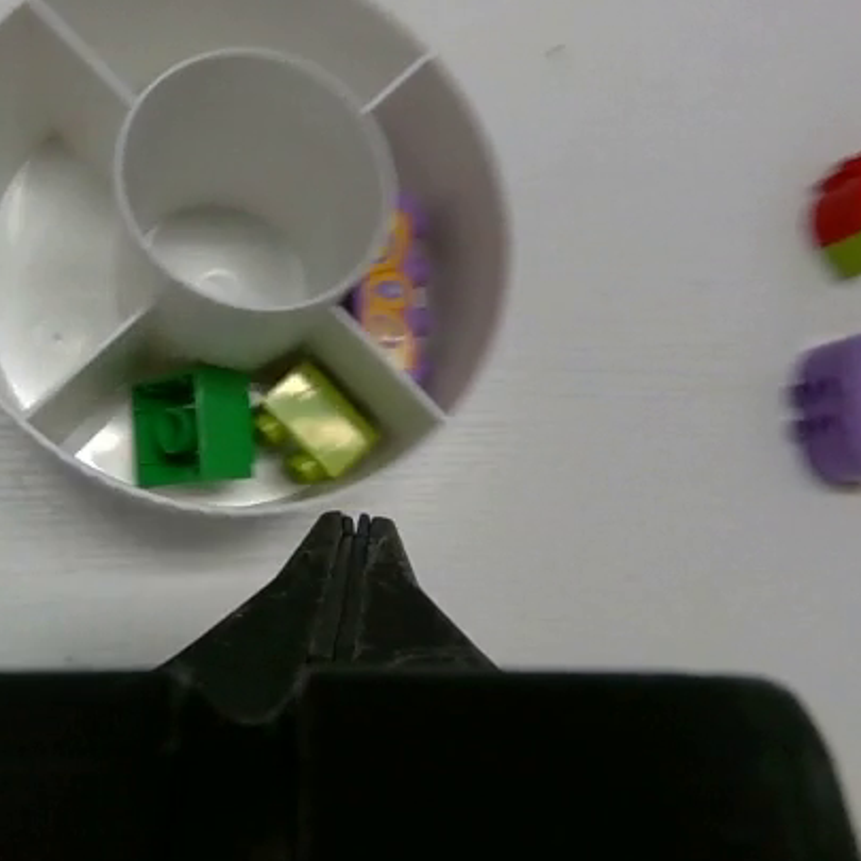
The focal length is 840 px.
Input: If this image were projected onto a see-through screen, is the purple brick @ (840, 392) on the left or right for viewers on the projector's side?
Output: Right.
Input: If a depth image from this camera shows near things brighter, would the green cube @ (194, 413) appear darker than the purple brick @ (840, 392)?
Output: No.
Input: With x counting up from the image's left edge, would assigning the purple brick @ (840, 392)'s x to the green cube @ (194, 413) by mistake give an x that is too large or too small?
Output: Too large.
